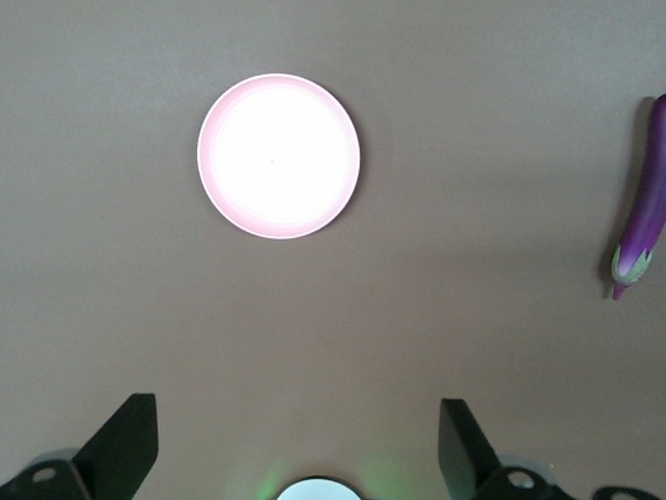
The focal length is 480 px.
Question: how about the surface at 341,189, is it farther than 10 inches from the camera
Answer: yes

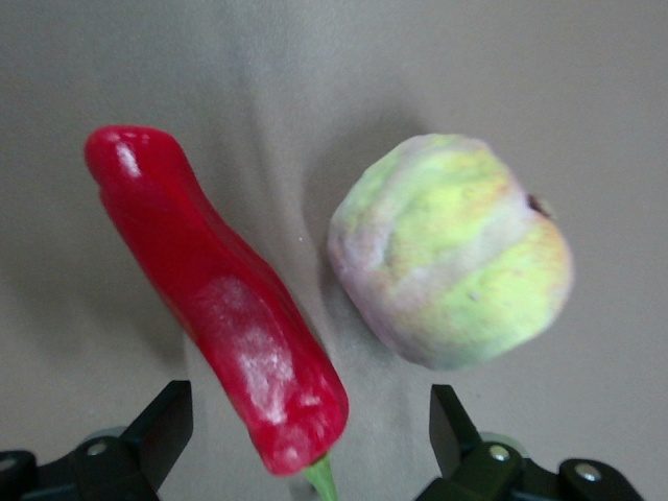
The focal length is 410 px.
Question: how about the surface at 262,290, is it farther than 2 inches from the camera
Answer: yes

